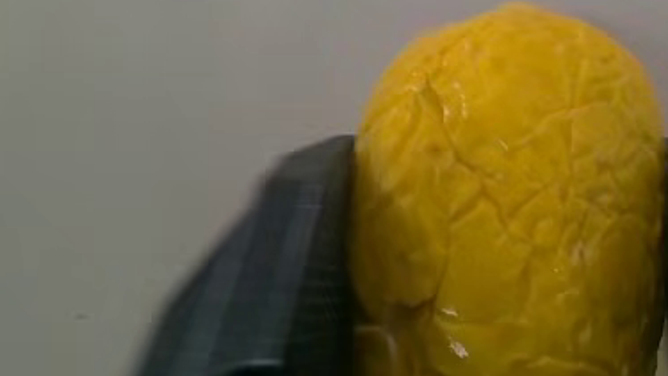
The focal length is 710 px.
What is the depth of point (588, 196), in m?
0.08
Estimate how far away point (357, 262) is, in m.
0.08
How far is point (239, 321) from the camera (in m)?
0.06
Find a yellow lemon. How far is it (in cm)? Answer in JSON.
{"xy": [505, 266], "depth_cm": 7.2}
